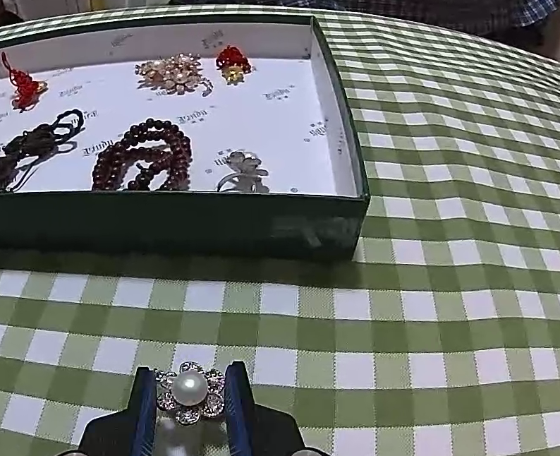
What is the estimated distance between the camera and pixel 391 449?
0.127 m

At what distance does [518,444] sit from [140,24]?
1.150ft

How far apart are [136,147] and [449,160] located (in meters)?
0.178

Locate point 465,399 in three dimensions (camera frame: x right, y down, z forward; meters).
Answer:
(0.071, 0.060, 0.141)

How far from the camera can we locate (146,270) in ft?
0.564

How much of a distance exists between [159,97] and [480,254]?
21.4 centimetres

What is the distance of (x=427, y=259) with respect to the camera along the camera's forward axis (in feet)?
0.612

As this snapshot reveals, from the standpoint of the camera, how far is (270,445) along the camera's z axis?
0.082 meters

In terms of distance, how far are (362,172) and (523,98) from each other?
263 millimetres

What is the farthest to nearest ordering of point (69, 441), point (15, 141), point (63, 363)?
point (15, 141)
point (63, 363)
point (69, 441)

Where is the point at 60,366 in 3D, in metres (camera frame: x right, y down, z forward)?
(-0.079, 0.050, 0.137)

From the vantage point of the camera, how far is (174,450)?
0.399ft

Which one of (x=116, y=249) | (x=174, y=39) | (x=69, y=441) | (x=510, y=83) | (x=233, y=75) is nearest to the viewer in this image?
(x=69, y=441)

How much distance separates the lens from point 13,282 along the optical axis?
0.532 feet

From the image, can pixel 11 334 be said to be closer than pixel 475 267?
Yes

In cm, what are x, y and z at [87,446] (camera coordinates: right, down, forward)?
(-3.9, 4.5, 7.5)

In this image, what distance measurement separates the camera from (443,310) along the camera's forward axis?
0.552 ft

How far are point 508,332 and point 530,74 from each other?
37.0 cm

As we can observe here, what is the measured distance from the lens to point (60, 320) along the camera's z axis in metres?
0.151

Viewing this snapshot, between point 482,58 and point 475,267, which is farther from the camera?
point 482,58

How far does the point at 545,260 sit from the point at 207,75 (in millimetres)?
246

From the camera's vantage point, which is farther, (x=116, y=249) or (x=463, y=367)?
(x=116, y=249)

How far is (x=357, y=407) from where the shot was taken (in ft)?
0.451
